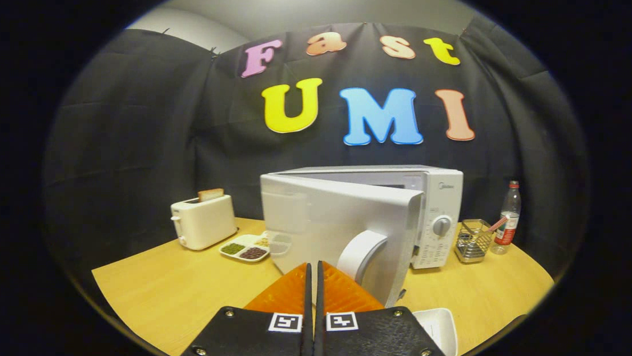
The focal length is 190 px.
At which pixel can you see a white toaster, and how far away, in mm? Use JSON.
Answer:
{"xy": [204, 222], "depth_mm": 466}

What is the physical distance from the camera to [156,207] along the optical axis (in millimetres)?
651

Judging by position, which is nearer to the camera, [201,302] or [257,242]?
[201,302]

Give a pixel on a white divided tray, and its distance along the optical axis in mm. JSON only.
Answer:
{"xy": [246, 251], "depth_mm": 439}

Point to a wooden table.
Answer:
(174, 296)

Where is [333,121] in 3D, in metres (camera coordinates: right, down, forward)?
(0.071, -0.272, 0.750)

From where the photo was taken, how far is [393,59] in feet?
2.245

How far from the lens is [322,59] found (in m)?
0.769

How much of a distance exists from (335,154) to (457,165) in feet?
1.721

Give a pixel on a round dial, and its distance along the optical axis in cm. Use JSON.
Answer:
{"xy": [441, 226], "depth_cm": 26.6}

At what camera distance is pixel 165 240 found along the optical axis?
2.164 ft

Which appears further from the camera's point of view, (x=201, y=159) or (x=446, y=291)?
(x=201, y=159)

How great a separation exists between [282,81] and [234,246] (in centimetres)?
85.8

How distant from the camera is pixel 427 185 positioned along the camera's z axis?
274mm

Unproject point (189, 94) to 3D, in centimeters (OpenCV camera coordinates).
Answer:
(-74.2, -58.3, 81.0)

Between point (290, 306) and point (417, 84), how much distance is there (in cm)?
94.3

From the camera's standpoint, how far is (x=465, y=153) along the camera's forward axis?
60.5 centimetres

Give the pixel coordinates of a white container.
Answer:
(439,328)

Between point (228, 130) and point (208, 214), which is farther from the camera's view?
point (228, 130)

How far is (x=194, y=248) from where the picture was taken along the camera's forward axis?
432 mm

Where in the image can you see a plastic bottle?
(507, 218)

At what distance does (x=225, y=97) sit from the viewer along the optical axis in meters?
0.883

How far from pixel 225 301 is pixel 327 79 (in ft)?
3.171
